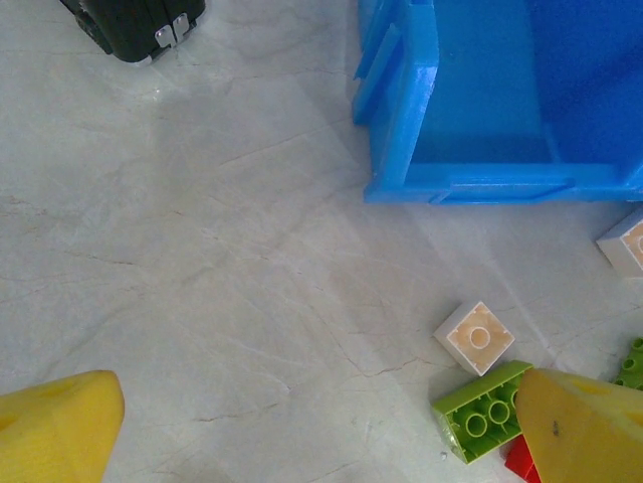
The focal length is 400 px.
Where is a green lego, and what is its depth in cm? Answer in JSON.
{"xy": [476, 415], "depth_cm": 22.6}
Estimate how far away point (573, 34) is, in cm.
25.7
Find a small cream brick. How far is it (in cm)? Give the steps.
Position in the image: (472, 334)
Edges: (454, 357), (496, 316)
Span in the image = sqrt((496 - 454)^2 + (357 - 316)^2) = 59 px
Actual span: about 3.5 cm
Depth = focal length * actual span / span in the image = 400 * 3.5 / 59 = 23.7 cm
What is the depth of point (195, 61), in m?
0.256
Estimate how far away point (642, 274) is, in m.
0.255
